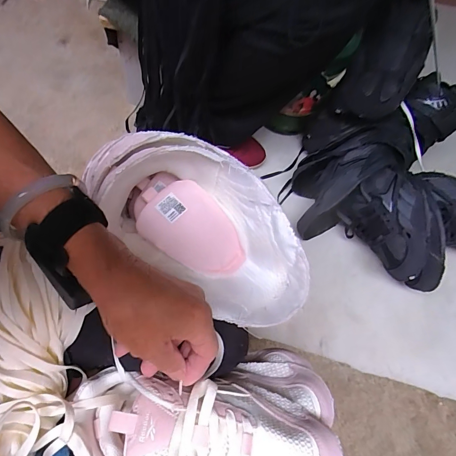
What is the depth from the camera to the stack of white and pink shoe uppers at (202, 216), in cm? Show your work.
Opposite edges: (104, 145), (305, 302)
Physical span parallel to the image plane ≈ 24.8 cm
Span in the image = √((305 - 104)² + (302 - 145)²) = 255 px
Focal length ≈ 340 px
Distance from the camera = focal length × physical span / span in the image = 340 × 24.8 / 255 = 33.1 cm
